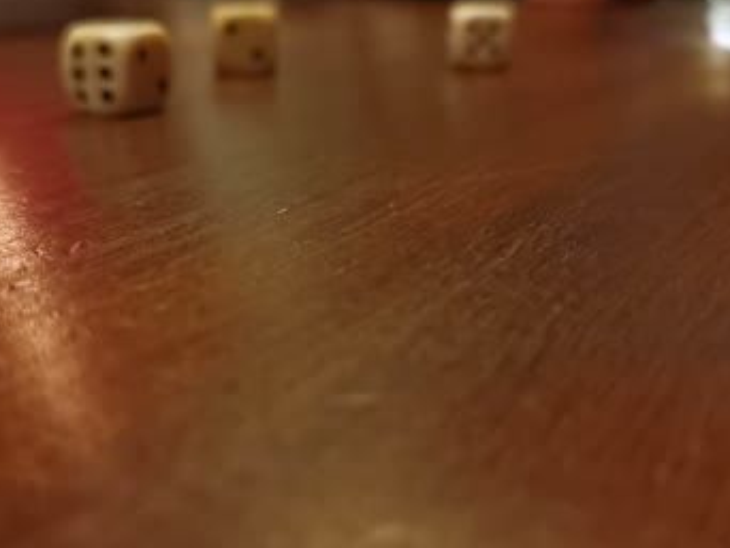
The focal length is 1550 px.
### how far is it the surface at (430, 331) to the white die at (116, 67)
Give it in cm. Just the number.
11.4

### Looking at this photo, what's the depth of the white die at (116, 67)? Give it in cm. Just the number.
27.1

### how far away is the surface at (430, 331) from the camera in this shot
Give it in cm. Just the number.
17.7

### How far is the surface at (368, 346) to the surface at (713, 457)? Give it in cm. Just the number.
4.0

### distance camera the surface at (713, 457)
Give it in cm. Just the number.
15.8

